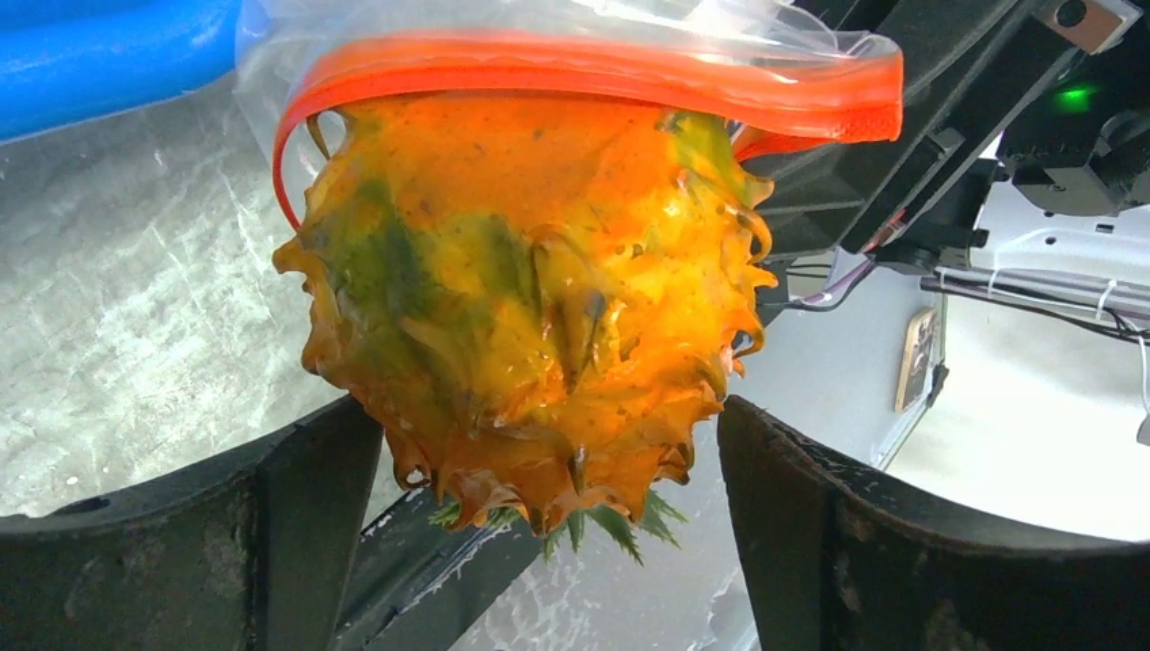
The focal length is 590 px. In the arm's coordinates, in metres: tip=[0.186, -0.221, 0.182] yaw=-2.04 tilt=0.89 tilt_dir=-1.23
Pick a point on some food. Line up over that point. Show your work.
Food: pixel (517, 250)
Where the gripper would land: (321, 283)
Gap right in the picture ≈ -0.034 m (measured parallel to the ground, though from here the point appears right of the landing spot)
Gap up in the picture ≈ 0.045 m
Picture right, in the arm's axes = (cos(yaw), sin(yaw)) = (cos(-2.04), sin(-2.04)) = (-0.452, -0.892)
Picture up, in the arm's axes = (-sin(yaw), cos(yaw)) = (0.892, -0.452)
Move = gap right × picture right + gap up × picture up = -0.034 × (-0.452, -0.892) + 0.045 × (0.892, -0.452) = (0.056, 0.010) m
New position = tip + move = (0.186, -0.221) + (0.056, 0.010) = (0.242, -0.211) m
Length of the move = √(0.056² + 0.010²) = 0.057 m
Already lined up (within 0.02 m)? 0.057 ≥ 0.02, so no
